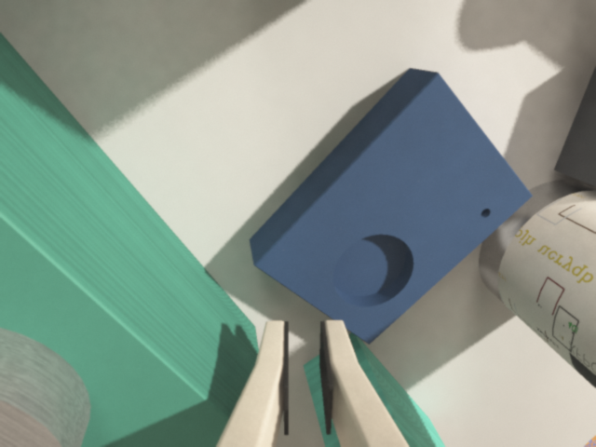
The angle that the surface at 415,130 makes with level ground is 0°.
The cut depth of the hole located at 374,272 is 0.3 inches.
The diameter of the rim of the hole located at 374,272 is 1.3 inches.
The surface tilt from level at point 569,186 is 90°.
